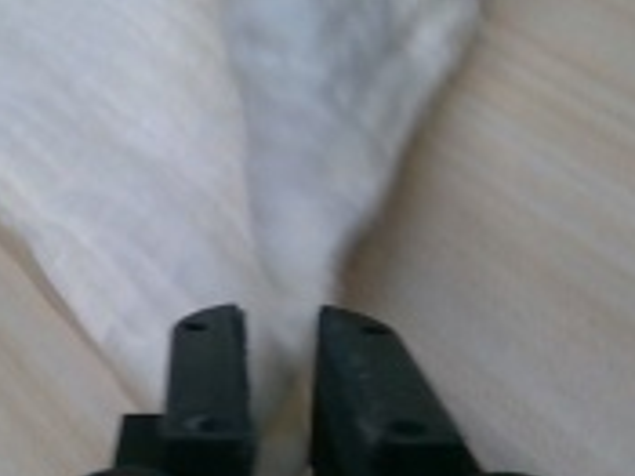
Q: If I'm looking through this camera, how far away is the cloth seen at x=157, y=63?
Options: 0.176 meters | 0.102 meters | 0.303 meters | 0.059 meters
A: 0.176 meters
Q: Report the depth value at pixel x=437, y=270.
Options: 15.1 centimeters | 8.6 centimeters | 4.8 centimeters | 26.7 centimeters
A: 15.1 centimeters
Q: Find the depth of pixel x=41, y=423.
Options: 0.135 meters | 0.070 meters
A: 0.135 meters
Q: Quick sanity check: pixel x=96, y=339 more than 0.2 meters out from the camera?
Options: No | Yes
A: No
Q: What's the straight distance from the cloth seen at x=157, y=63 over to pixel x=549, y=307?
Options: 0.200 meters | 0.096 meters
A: 0.096 meters
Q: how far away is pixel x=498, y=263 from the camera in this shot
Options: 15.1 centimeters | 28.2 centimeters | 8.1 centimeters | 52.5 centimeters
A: 15.1 centimeters
